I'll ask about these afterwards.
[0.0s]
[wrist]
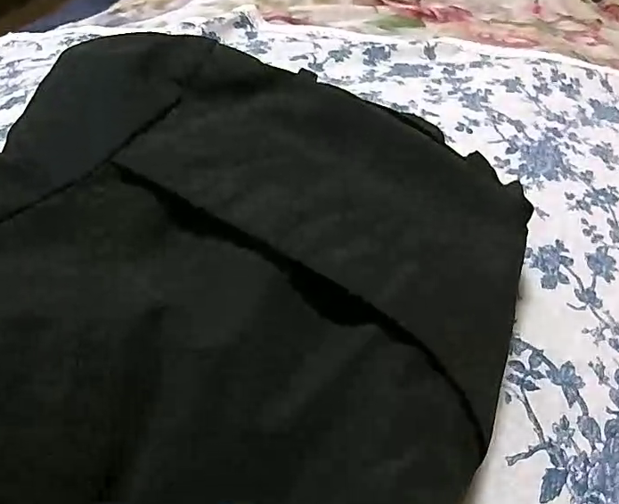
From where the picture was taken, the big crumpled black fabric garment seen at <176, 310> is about 16.4 cm away.
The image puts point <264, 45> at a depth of 59.1 cm.
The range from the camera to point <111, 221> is 18.8 cm.
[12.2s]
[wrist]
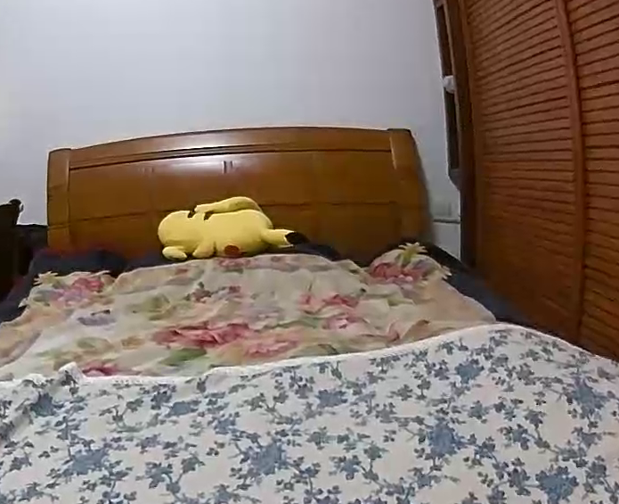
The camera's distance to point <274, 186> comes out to 191.8 cm.
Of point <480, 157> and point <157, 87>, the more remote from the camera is point <157, 87>.
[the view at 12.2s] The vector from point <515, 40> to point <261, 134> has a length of 98.3 cm.
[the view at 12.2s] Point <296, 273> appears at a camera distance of 149.4 cm.
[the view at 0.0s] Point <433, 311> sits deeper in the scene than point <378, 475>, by 4.9 cm.
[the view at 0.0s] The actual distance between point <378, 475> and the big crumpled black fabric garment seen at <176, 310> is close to 7.8 cm.
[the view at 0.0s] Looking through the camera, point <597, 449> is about 19.5 cm away.
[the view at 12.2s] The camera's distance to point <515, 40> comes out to 129.4 cm.
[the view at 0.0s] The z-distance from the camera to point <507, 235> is 25.4 cm.
